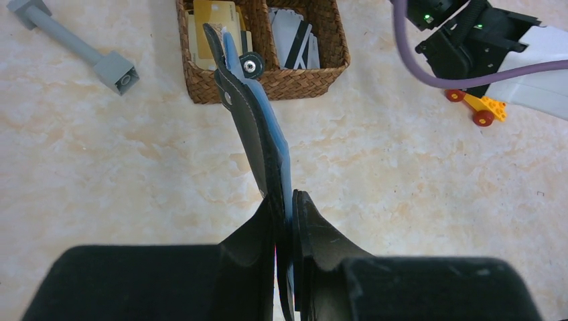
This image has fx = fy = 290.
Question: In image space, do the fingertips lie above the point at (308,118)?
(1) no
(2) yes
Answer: (1)

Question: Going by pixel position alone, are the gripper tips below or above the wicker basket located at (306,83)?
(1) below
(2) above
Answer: (1)

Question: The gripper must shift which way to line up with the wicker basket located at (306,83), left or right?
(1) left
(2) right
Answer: (2)

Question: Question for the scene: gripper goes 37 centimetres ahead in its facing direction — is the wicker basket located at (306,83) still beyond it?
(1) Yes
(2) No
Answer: (2)

